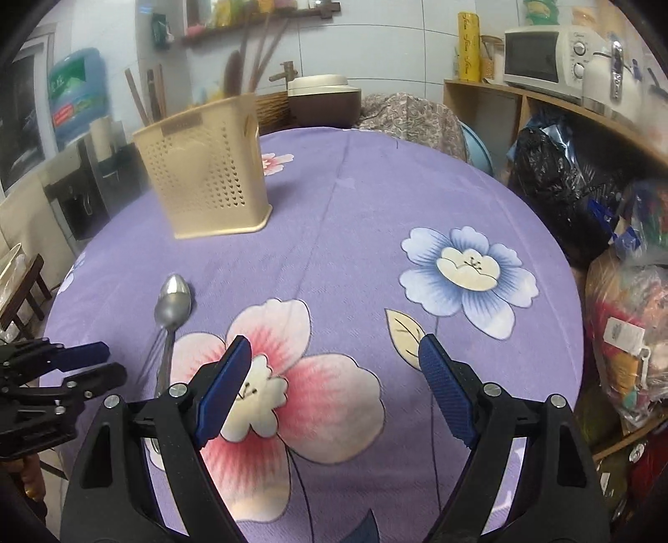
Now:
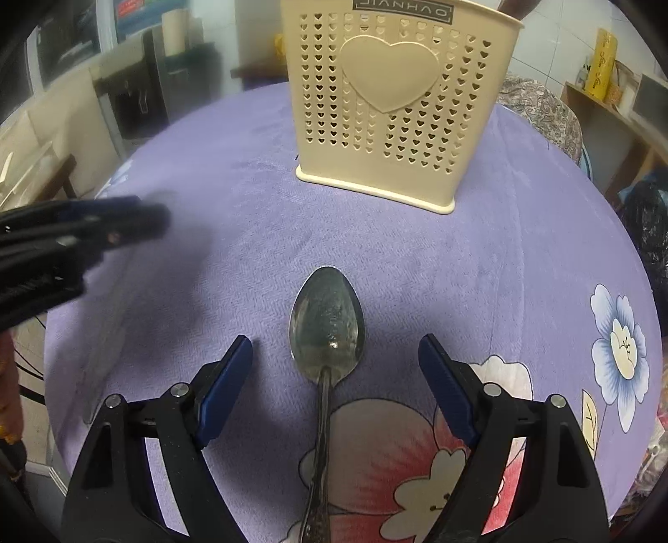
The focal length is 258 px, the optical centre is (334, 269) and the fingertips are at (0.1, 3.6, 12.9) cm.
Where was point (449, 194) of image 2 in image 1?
[258, 217]
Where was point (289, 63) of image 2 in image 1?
[149, 174]
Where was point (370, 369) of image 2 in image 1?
[193, 319]
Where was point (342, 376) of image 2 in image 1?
[177, 325]
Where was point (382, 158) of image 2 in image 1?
[209, 211]
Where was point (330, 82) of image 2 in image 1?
[169, 179]
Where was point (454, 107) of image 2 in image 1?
[225, 166]
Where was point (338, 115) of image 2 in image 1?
[179, 195]
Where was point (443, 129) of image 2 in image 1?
[227, 181]
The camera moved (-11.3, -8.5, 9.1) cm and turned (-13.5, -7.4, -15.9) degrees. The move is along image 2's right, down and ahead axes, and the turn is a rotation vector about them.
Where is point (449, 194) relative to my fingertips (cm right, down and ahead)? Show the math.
Match in image 1: (258, 217)
Lens distortion: too large to triangulate
Depth ≈ 17.1 cm
Right of the camera ≈ 8.4 cm
Down from the camera ≈ -5.5 cm
Offset = (right, down, depth) − fingertips = (8.4, -5.5, 17.1) − (0.1, 3.6, 12.9) = (8.3, -9.1, 4.2) cm
Would closing now pinch that exact spot? no
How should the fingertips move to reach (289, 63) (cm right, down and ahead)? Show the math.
Match in image 1: (149, 174)
Lens distortion: too large to triangulate
Depth ≈ 12.2 cm
Right of the camera ≈ -2.9 cm
Down from the camera ≈ -13.0 cm
Offset = (right, down, depth) − fingertips = (-2.9, -13.0, 12.2) − (0.1, 3.6, 12.9) = (-3.0, -16.6, -0.7) cm
Would closing now pinch that exact spot? no
